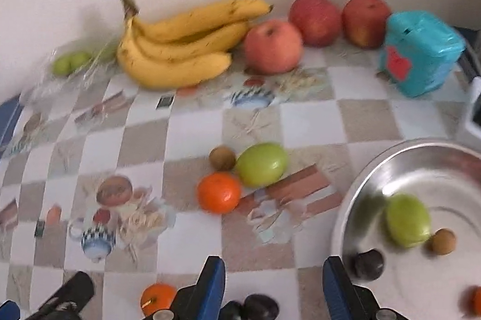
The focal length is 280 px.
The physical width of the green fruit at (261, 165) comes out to 47 mm.
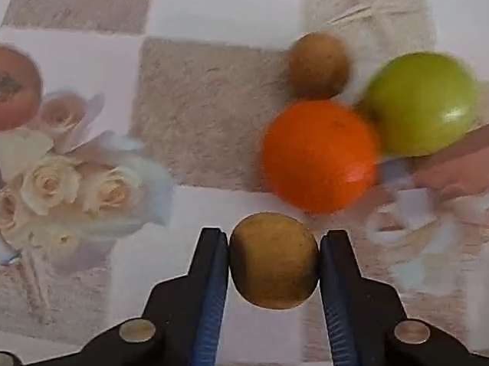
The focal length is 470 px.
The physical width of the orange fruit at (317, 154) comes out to 39 mm.
